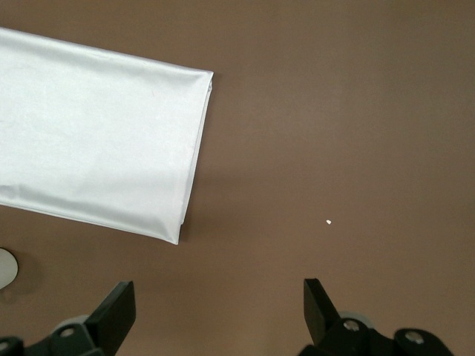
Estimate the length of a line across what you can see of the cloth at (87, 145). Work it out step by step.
Physical span ≈ 34.9 cm
Opposite edges: (72, 219), (107, 50)
Span in the image = √((107 - 72)² + (219 - 50)²) = 173 px
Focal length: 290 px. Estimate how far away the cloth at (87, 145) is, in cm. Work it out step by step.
Depth = focal length × physical span / span in the image = 290 × 34.9 / 173 = 58.5 cm
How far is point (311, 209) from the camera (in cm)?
59.5
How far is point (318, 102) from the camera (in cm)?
56.9
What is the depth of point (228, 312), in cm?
62.4
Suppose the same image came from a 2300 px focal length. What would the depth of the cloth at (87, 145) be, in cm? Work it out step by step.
Depth = focal length × physical span / span in the image = 2300 × 34.9 / 173 = 464.0 cm
